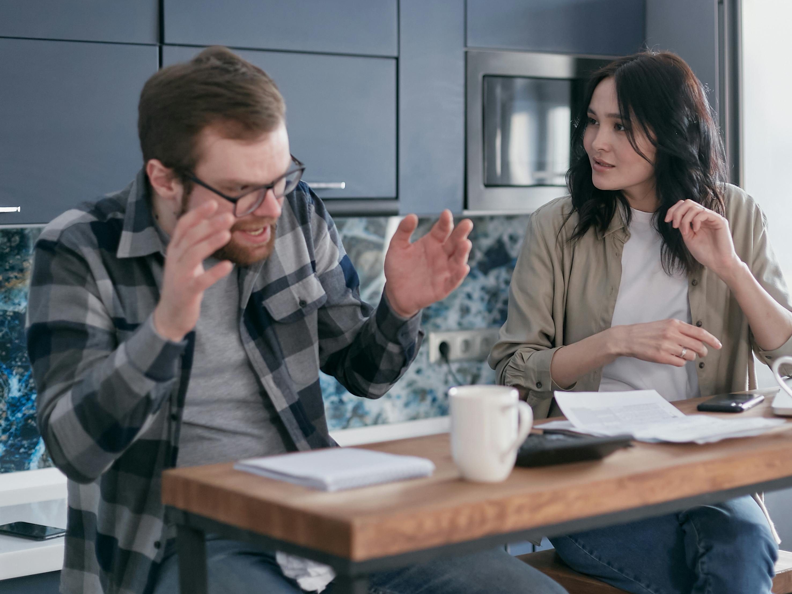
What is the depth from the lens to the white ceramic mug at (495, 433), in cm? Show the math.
Edges: (490, 385), (490, 482)
True size across the line of sight ≈ 11.0 cm
Size in pixels = 482 − 385 = 97 px
Focal length ≈ 1970 px
Distance from the camera = focal length × true size / size in pixels = 1970 × 11.0 / 97 = 223.4 cm
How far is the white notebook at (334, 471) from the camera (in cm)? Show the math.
Edges: (235, 464), (434, 468)
True size across the line of sight ≈ 23.0 cm
Size in pixels = √((434 − 235)² + (468 − 464)²) = 199 px
Distance from the camera = focal length × true size / size in pixels = 1970 × 23.0 / 199 = 227.7 cm
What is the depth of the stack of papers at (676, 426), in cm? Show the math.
Edges: (554, 397), (780, 426)
True size across the line of sight ≈ 29.5 cm
Size in pixels = √((780 − 554)² + (426 − 397)²) = 228 px
Distance from the camera = focal length × true size / size in pixels = 1970 × 29.5 / 228 = 254.9 cm
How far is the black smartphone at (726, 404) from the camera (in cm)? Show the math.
Edges: (701, 403), (760, 402)
True size across the line of sight ≈ 8.2 cm
Size in pixels = √((760 − 701)² + (403 − 402)²) = 59 px
Distance from the camera = focal length × true size / size in pixels = 1970 × 8.2 / 59 = 273.8 cm
